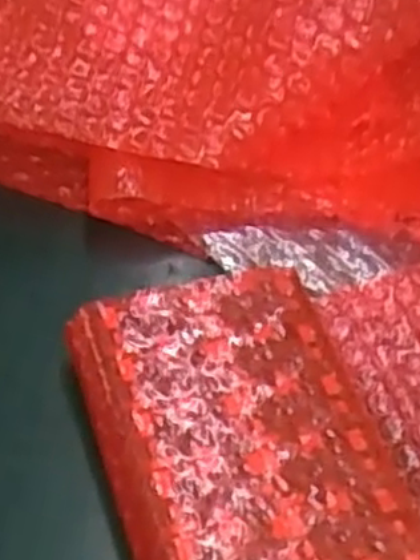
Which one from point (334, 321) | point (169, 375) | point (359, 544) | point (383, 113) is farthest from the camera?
point (383, 113)

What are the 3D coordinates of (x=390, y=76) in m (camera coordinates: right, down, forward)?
(0.078, -0.088, 0.394)

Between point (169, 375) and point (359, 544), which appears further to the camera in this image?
point (169, 375)

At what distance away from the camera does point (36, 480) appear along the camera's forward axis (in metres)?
0.310

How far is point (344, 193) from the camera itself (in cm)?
38.6

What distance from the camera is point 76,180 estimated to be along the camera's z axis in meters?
0.389

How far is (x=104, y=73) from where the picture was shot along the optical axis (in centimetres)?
38.2

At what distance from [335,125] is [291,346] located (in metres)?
0.118

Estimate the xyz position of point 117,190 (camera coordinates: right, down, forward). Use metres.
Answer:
(-0.038, -0.036, 0.364)

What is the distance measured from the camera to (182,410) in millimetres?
293

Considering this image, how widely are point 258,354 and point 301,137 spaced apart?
113mm

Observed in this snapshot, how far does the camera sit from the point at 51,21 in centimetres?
39.5

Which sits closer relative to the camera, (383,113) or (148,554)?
(148,554)

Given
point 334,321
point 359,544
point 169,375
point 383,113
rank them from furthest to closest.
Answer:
point 383,113, point 334,321, point 169,375, point 359,544

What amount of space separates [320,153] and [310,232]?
3.6 centimetres

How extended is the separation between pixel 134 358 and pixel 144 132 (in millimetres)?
110

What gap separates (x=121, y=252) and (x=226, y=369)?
0.298 feet

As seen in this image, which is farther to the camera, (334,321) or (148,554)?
(334,321)

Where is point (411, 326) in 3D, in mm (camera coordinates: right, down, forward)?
(78, 18, 350)

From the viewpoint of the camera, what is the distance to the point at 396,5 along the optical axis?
14.77 inches

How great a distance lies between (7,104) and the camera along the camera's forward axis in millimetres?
372

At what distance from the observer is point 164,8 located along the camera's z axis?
0.398m

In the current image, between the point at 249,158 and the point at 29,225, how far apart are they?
0.319ft
